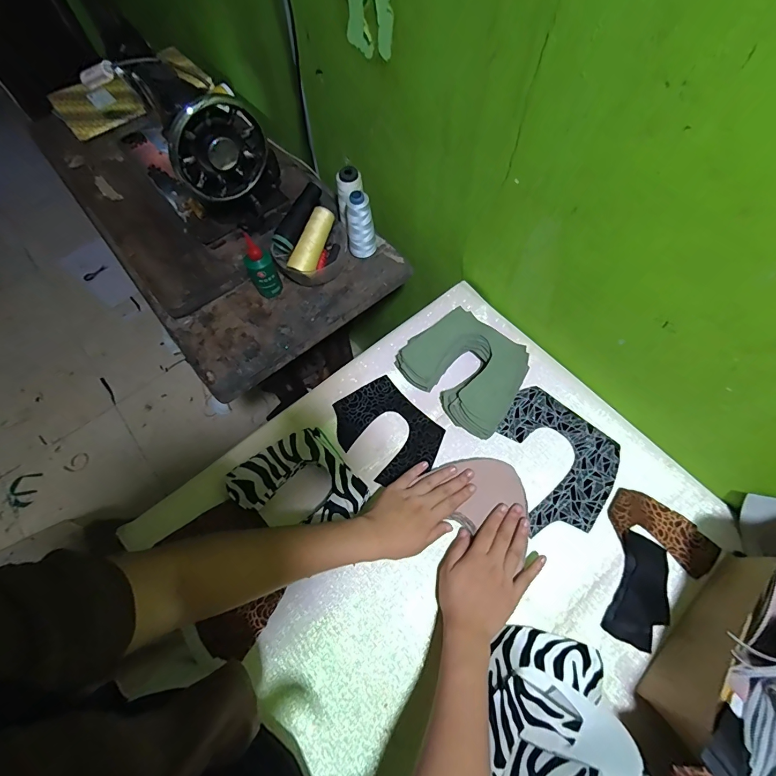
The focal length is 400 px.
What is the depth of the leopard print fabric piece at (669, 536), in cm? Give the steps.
Edge pixels: (610, 504), (716, 561)
Physical span ≈ 14.9 cm
Span in pixels = √((716 − 610)² + (561 − 504)²) = 120 px
Distance from the camera = focal length × physical span ÷ span in pixels = 400 × 14.9 ÷ 120 = 49.7 cm
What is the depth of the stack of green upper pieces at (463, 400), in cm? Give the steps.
Edge pixels: (409, 339), (512, 404)
Physical span ≈ 17.5 cm
Span in pixels = √((512 − 409)² + (404 − 339)²) = 122 px
Distance from the camera = focal length × physical span ÷ span in pixels = 400 × 17.5 ÷ 122 = 57.4 cm
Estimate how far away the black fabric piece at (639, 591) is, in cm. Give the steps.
Edge pixels: (655, 542), (630, 645)
Physical span ≈ 12.4 cm
Span in pixels = √((655 − 630)² + (645 − 542)²) = 106 px
Distance from the camera = focal length × physical span ÷ span in pixels = 400 × 12.4 ÷ 106 = 46.8 cm
